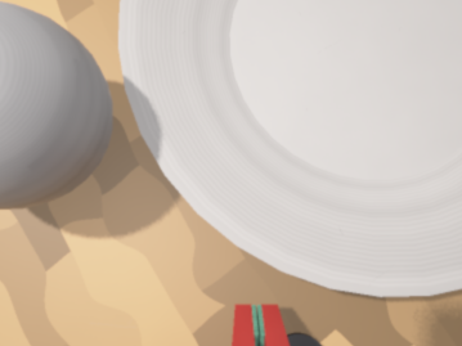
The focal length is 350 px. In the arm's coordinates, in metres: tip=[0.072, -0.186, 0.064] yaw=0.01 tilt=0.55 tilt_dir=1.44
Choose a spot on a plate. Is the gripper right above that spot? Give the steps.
Plate: pixel (372, 71)
Where the gripper would land: (252, 317)
Error right in the image ≈ 0.057 m
Error up in the image ≈ 0.107 m
Image right, in the arm's axes = (cos(yaw), sin(yaw)) = (cos(0.01), sin(0.01)) = (1.000, 0.010)
Image up, in the arm's axes = (-sin(yaw), cos(yaw)) = (-0.010, 1.000)
Move = error right * image right + error up * image up = 0.057 * (1.000, 0.010) + 0.107 * (-0.010, 1.000) = (0.056, 0.108) m
Goal = tip + move = (0.072, -0.186) + (0.056, 0.108) = (0.128, -0.078) m
Length of the move = sqrt(0.056^2 + 0.108^2) = 0.122 m
Lined up (within 0.02 m)? 0.122 >= 0.02, so no
